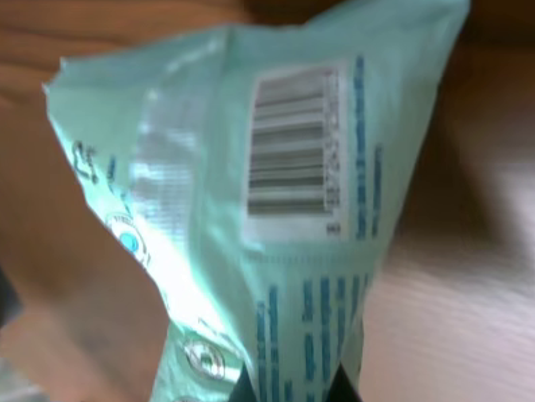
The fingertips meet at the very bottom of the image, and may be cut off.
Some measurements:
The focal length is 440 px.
**Determine whether the green packet is within 3 cm of the end-effector fingertips. Return a boolean.**
False

